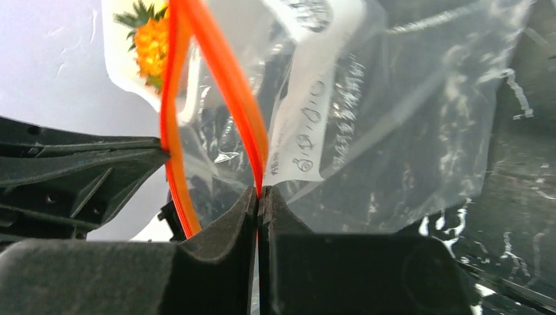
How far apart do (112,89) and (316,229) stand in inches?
20.29

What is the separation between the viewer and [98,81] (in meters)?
0.608

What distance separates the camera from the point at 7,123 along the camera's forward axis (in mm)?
181

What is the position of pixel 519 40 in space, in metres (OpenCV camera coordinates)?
(0.203, -0.098, 0.248)

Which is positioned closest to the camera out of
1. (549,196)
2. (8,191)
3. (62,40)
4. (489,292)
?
(8,191)

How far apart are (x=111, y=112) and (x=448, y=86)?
634 mm

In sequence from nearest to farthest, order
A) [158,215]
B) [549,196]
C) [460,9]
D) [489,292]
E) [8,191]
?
[8,191] < [549,196] < [460,9] < [489,292] < [158,215]

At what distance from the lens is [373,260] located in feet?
0.105

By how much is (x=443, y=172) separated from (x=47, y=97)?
670mm

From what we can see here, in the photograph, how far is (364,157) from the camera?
37.0 cm

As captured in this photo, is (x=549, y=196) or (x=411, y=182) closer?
(x=549, y=196)

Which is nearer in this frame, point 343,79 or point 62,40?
point 343,79

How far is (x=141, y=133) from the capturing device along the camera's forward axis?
69.7 centimetres

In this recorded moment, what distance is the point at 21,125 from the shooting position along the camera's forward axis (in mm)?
184

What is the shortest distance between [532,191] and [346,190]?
192 millimetres

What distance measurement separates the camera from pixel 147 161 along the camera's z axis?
195 millimetres

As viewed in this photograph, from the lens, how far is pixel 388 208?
0.358 meters

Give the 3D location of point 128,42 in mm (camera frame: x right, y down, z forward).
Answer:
(-271, -209, 535)

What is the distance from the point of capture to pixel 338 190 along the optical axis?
1.331 ft

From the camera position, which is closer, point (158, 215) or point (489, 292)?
point (489, 292)

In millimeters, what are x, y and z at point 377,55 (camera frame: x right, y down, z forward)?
(112, -115, 336)

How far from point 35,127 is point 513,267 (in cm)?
40.7

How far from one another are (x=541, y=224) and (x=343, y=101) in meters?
0.228
